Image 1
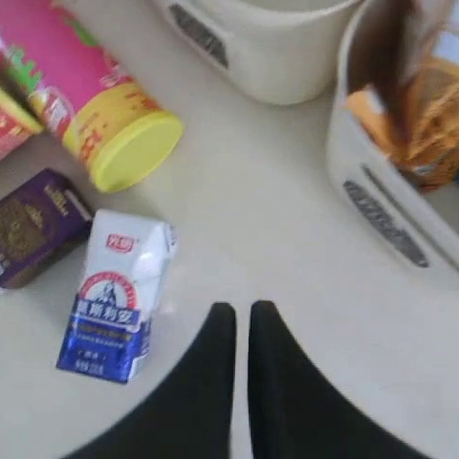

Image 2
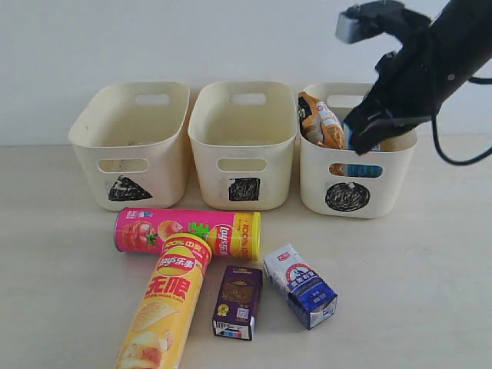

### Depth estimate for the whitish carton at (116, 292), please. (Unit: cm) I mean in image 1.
28.2cm

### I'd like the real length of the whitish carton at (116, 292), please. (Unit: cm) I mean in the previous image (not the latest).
9.7cm

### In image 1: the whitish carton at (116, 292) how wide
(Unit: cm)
4.8cm

